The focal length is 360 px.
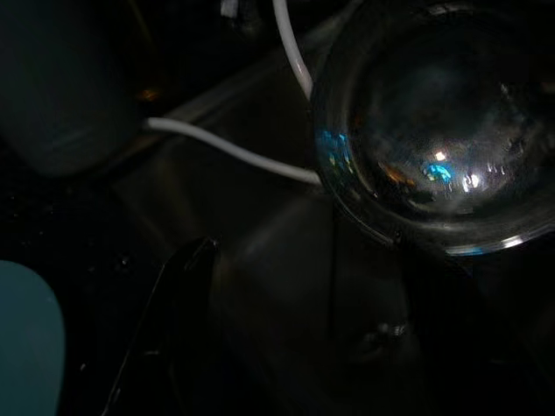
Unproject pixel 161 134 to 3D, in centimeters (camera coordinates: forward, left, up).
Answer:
(36.0, 11.7, 7.4)

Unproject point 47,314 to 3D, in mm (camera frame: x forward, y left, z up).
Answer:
(193, 124, -58)

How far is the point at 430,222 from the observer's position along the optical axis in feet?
0.66

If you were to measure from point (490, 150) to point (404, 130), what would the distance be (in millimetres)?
46

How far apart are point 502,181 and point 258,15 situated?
1.252 feet

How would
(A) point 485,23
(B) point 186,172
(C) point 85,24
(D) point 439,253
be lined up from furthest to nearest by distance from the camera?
(B) point 186,172 → (C) point 85,24 → (A) point 485,23 → (D) point 439,253

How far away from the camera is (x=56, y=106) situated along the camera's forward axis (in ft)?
0.90

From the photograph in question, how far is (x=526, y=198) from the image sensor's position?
186mm

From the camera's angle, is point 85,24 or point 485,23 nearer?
point 485,23

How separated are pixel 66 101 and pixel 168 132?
4.01 inches

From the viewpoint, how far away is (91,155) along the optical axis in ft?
1.00

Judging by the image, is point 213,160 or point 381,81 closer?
point 381,81

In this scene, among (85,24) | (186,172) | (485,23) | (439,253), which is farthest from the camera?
(186,172)

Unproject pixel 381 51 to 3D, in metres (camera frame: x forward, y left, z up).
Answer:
(0.196, -0.057, 0.086)

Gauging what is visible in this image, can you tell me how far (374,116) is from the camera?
0.690ft

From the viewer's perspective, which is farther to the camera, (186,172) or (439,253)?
(186,172)

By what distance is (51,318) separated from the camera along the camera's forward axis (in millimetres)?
190

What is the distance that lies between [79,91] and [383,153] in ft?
0.77

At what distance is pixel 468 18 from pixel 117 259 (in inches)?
9.90

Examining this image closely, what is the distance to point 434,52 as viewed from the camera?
195 mm

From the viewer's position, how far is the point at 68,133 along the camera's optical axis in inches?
11.38

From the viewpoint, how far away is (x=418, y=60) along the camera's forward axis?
0.20 meters

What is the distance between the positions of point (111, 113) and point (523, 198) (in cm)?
30.2
